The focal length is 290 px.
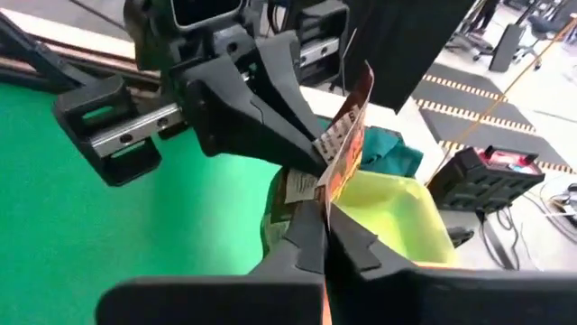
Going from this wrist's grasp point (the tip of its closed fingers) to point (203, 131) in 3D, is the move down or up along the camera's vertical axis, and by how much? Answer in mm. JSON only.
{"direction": "up", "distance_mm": 37}

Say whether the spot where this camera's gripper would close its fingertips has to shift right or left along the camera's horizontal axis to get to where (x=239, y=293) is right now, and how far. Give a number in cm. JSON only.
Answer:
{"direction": "left", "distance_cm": 1.7}

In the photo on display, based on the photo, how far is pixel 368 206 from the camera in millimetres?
411

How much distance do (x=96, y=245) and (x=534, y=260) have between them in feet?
7.30

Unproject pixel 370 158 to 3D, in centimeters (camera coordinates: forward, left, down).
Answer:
(38.9, -10.4, -0.8)

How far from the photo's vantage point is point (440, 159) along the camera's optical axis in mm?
2151

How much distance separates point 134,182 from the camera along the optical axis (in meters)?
0.34

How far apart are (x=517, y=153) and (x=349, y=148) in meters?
2.00

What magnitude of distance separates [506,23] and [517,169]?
13.080 feet

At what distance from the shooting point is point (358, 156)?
0.450 ft

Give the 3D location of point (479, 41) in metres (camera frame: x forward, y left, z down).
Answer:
(4.312, -2.796, -1.850)

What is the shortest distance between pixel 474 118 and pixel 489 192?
141.2 centimetres

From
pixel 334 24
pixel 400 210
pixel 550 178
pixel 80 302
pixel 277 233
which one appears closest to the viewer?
pixel 277 233

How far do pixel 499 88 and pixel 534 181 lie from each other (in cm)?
251.6

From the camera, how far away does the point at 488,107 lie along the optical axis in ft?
10.08

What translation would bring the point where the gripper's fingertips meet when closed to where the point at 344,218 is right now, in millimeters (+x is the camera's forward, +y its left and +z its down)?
(-20, -5, -2)

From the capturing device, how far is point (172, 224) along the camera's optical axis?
32.0 cm

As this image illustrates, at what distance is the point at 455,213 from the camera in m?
1.78

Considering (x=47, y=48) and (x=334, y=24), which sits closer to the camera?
(x=334, y=24)

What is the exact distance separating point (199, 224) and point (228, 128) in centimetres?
20.6

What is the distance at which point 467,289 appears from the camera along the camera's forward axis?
0.03m

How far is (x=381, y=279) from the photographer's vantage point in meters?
0.05

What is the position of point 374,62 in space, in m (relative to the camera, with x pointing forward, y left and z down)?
(2.008, -0.569, -0.705)

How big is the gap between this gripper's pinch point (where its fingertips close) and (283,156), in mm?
46

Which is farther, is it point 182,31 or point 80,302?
point 80,302

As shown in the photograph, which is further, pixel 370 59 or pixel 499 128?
pixel 499 128

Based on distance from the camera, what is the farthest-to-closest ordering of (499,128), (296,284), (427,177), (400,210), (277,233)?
(499,128) → (427,177) → (400,210) → (277,233) → (296,284)
